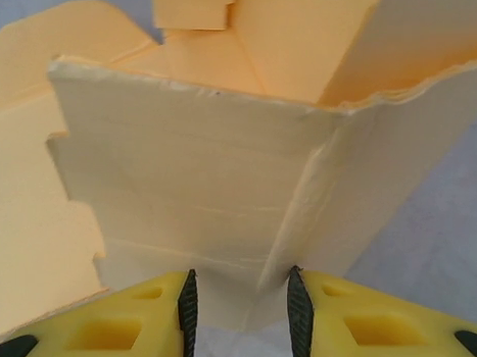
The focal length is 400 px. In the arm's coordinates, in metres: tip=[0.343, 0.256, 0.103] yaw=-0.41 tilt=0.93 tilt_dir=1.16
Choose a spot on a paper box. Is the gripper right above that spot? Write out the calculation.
Paper box: pixel (210, 182)
Going straight down, the gripper lands at: (241, 295)
Offset right in the picture ≈ -0.006 m
Offset up in the picture ≈ 0.018 m
Picture right, in the arm's axes = (cos(yaw), sin(yaw)) = (cos(-0.41), sin(-0.41)) = (0.917, -0.399)
Picture up, in the arm's axes = (-sin(yaw), cos(yaw)) = (0.399, 0.917)
Move = offset right * picture right + offset up * picture up = -0.006 * (0.917, -0.399) + 0.018 * (0.399, 0.917) = (0.002, 0.019) m
New position = tip + move = (0.343, 0.256) + (0.002, 0.019) = (0.345, 0.275) m
Length of the move = sqrt(0.002^2 + 0.019^2) = 0.019 m
Lined up (within 0.02 m)? 0.019 < 0.02, so yes
